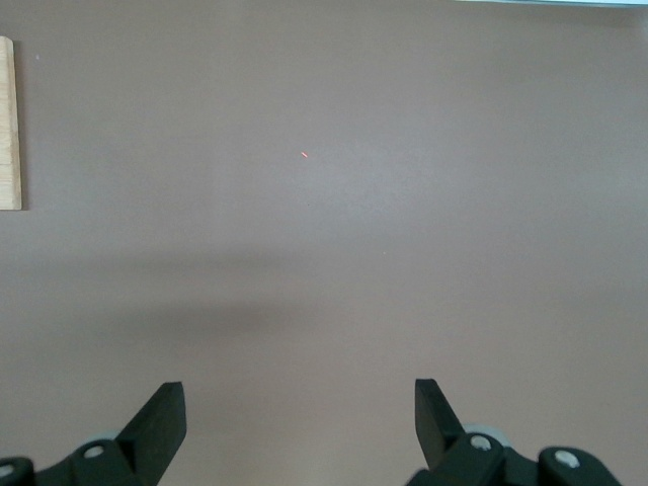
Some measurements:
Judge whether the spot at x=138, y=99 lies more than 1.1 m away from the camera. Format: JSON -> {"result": false}
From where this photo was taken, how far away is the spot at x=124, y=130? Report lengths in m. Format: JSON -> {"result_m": 0.567}
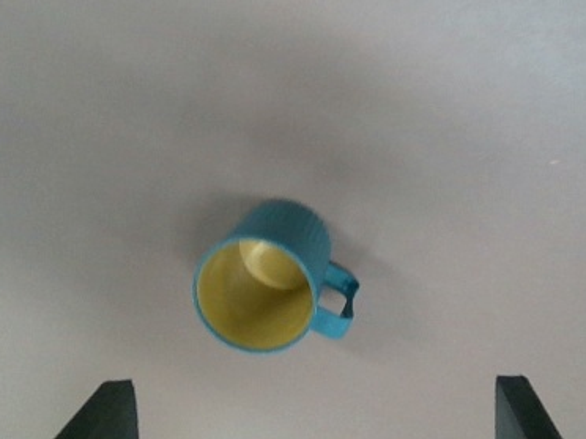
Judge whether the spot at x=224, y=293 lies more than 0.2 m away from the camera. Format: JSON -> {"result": true}
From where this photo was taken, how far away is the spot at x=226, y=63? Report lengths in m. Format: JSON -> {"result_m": 0.451}
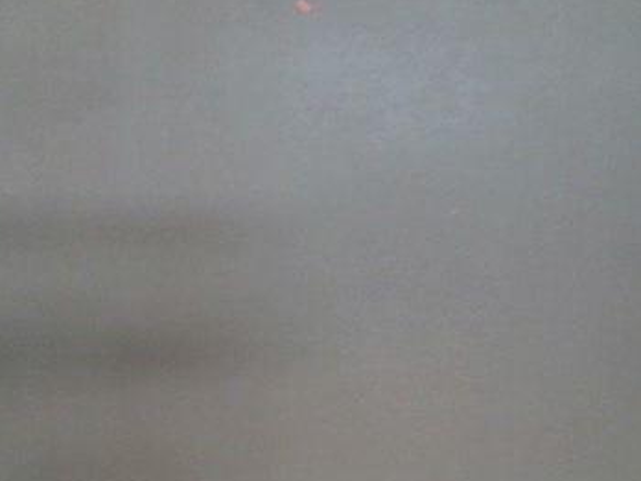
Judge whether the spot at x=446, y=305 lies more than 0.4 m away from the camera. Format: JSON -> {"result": true}
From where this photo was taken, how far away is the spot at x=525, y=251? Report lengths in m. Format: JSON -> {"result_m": 0.576}
